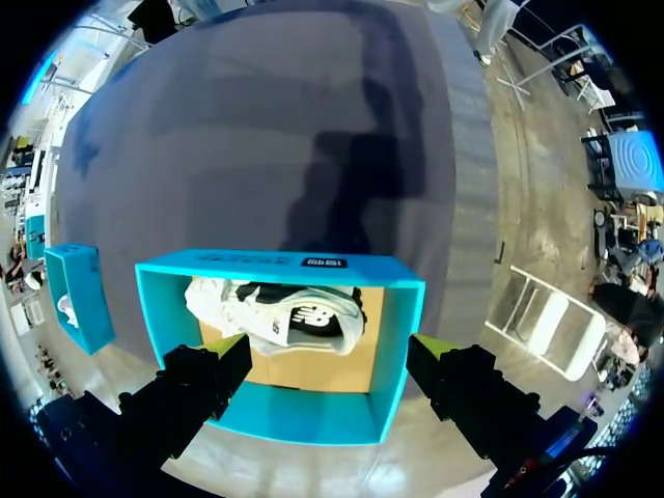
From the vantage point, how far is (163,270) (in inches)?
8.51

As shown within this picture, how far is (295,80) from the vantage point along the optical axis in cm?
29.6

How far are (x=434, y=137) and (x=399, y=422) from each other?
643 mm

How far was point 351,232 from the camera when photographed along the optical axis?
341 millimetres

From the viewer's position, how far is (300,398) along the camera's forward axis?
36.9 cm

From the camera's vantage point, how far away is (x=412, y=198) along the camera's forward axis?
330 mm

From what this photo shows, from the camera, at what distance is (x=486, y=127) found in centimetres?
30.1

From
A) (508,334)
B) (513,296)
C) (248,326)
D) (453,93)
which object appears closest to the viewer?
(248,326)

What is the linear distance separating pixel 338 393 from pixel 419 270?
0.972 feet

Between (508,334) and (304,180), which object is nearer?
(304,180)

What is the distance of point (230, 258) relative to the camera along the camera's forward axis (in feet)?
0.914

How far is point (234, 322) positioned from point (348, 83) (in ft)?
1.386

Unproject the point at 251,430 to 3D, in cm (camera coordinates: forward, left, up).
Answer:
(27.2, 13.7, -30.6)

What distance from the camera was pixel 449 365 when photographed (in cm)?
6.9

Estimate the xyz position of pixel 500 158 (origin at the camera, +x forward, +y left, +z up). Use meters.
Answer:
(0.971, -1.070, 0.602)

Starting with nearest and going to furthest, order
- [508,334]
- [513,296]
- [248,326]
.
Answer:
[248,326]
[508,334]
[513,296]

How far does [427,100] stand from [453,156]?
0.116 meters

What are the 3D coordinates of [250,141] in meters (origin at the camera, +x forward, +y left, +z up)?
(0.318, 0.134, 0.189)

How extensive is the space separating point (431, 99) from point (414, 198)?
20.3 centimetres

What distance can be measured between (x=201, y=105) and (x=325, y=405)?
0.639 metres

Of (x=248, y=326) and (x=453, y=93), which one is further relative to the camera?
(x=453, y=93)

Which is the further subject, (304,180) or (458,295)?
(458,295)

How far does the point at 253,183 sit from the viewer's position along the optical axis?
33.0 centimetres
